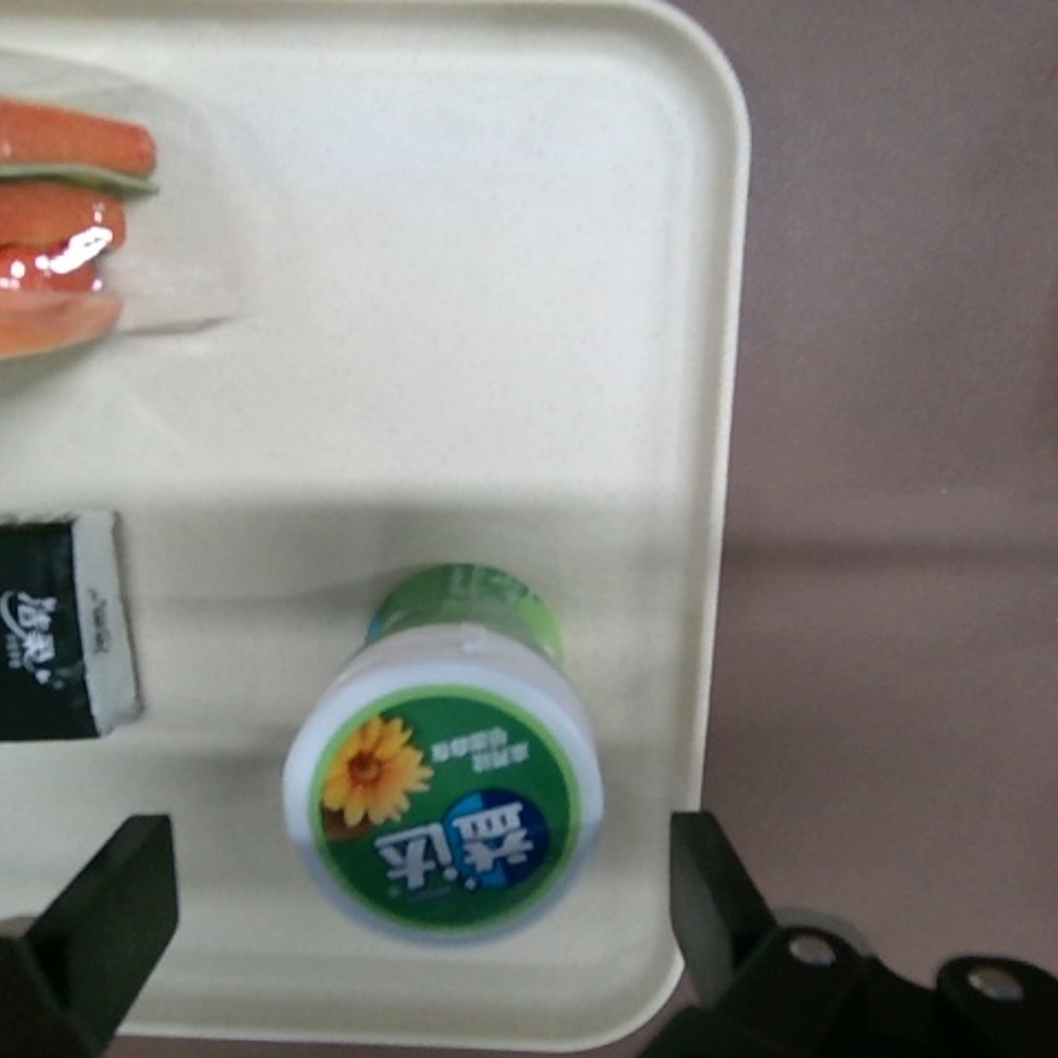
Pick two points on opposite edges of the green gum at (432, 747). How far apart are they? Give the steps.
Actual span ~ 5.2 cm
Opposite edges: (332, 682), (591, 851)
Span in pixels = sqrt((591 - 332)**2 + (851 - 682)**2) = 309 px
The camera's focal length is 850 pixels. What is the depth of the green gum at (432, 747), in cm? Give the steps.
Distance = focal length * actual span / span in pixels = 850 * 5.2 / 309 = 14.3 cm
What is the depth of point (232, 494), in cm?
21.7
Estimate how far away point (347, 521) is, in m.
0.218
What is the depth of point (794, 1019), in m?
0.083
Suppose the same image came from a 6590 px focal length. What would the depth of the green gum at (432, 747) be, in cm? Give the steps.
Distance = focal length * actual span / span in pixels = 6590 * 5.2 / 309 = 110.9 cm
